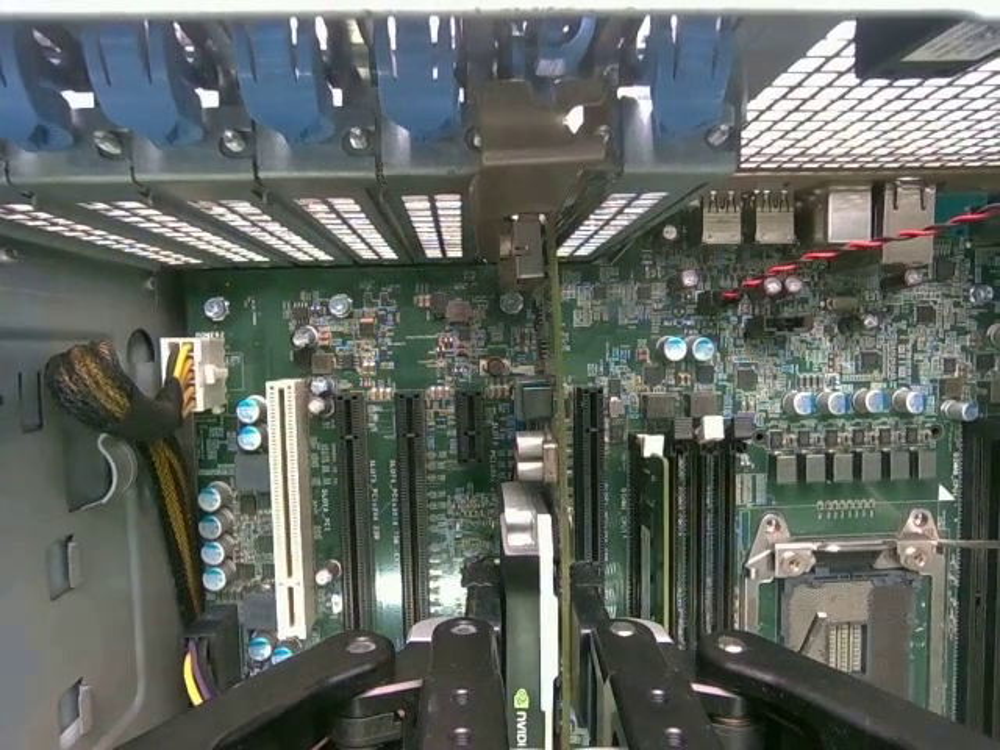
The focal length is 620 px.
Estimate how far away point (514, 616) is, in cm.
13.0
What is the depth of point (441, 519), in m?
0.21
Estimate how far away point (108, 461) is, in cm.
16.6
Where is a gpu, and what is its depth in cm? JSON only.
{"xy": [527, 546], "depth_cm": 12.8}
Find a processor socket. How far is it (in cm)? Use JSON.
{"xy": [844, 602], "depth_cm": 22.2}
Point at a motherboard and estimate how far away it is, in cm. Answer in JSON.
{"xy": [422, 328], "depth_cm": 21.2}
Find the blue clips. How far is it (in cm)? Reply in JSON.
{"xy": [416, 71], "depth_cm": 8.8}
